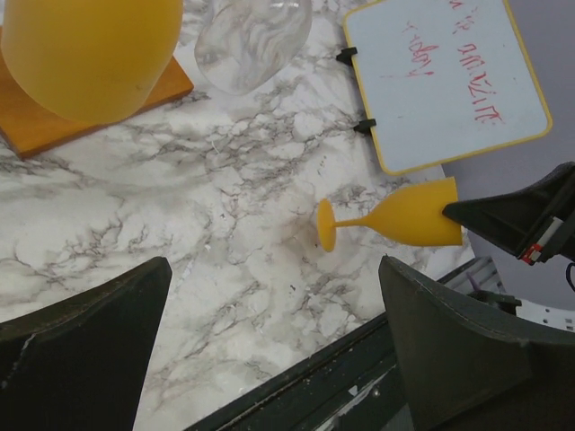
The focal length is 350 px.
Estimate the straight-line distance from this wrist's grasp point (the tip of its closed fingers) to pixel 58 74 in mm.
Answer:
147

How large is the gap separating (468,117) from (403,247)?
0.831 ft

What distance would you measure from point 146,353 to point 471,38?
0.722 meters

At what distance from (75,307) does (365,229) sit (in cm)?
54.3

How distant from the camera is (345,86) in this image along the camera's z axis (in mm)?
677

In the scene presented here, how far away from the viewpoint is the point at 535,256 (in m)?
0.325

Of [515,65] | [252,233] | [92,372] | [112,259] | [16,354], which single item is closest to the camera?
[16,354]

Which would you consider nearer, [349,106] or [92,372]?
[92,372]

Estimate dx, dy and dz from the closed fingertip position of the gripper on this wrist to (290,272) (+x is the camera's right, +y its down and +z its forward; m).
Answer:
(0.007, 0.054, 0.339)

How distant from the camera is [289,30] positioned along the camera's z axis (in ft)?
0.822

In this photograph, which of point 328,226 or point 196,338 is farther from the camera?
point 328,226

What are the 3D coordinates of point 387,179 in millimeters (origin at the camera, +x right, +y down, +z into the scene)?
(187, -79, 678)

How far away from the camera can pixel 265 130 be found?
529 millimetres

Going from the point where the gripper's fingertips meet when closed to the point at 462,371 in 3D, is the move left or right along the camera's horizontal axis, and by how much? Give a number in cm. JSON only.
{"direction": "right", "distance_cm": 4.6}

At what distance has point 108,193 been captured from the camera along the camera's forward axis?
37.5 cm

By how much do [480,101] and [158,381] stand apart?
0.639m

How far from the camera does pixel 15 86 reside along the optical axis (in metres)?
0.331

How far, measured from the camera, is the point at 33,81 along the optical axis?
186mm

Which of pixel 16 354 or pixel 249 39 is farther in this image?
pixel 249 39

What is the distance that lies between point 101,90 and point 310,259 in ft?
1.225

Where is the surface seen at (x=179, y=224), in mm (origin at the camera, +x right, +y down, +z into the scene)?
(-130, 5, 412)

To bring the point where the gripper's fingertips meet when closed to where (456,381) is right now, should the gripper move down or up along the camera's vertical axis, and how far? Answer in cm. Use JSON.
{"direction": "down", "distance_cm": 1.9}

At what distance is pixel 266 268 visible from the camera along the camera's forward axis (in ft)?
1.532

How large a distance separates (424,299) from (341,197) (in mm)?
494

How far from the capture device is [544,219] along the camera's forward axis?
1.069 ft

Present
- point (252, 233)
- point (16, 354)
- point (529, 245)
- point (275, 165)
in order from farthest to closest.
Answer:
point (275, 165) → point (252, 233) → point (529, 245) → point (16, 354)

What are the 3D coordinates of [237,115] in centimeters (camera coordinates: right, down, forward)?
(-7.6, -15.0, 50.5)
